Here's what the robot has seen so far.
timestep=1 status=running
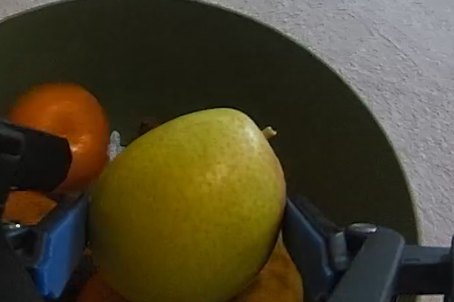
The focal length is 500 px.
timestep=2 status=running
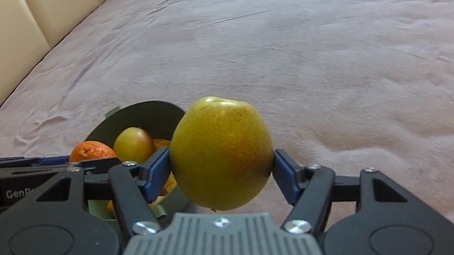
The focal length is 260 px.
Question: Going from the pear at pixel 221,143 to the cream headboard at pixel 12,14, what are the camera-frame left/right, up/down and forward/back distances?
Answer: left by 927 mm; up by 366 mm; forward by 707 mm

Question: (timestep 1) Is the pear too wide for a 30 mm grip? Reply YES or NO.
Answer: YES

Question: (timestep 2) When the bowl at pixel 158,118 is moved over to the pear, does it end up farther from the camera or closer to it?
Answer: closer

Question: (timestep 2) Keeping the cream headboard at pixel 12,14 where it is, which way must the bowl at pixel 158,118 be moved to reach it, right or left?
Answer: left

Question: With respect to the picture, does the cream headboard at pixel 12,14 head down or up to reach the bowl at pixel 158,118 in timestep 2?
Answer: down

